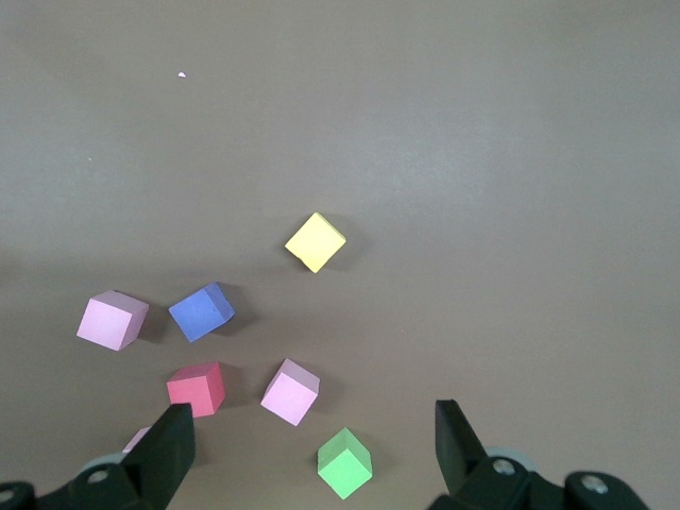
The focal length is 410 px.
Prompt: I'd like the distance from the camera to the point at <268, 334>.
Response: 64.1 centimetres

Prompt: From this vantage point, how far off is the point at <258, 264>?
Response: 62.8 centimetres

Prompt: Less than 20 centimetres between the lens and the point at <404, 75>? True or false?
Response: false

Prompt: Estimate depth: the point at <34, 159>.
Response: 60.7 centimetres

Prompt: So how far is the point at <268, 334> from the point at <407, 85>?
Response: 42.7 centimetres

Prompt: Estimate depth: the point at <407, 85>.
Response: 59.3 centimetres

Prompt: How far away does the point at <102, 312> sit from the point where this was shot?
Response: 57.7 centimetres

